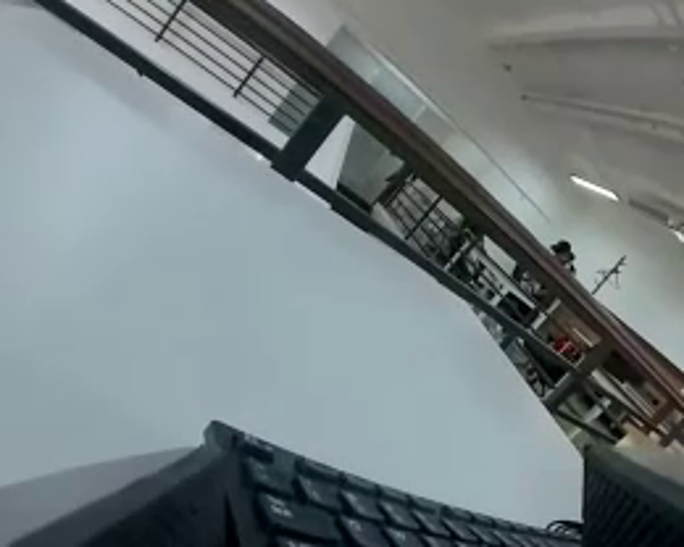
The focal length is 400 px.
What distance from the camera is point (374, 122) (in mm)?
770

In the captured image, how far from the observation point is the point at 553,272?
101.1cm

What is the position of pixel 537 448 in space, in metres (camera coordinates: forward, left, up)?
(0.402, -0.221, -0.207)

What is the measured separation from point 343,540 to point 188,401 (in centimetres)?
11.1

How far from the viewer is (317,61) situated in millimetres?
700

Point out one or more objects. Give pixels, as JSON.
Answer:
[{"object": "dark railing", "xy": [230, 51]}]

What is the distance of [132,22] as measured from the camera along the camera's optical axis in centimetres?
425.8

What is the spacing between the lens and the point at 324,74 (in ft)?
2.344

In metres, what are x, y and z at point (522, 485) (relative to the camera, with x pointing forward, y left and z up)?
(0.305, -0.155, -0.192)

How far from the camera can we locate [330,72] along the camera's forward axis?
0.713m

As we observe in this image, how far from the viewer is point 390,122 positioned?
0.769 meters

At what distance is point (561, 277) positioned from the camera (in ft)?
3.372
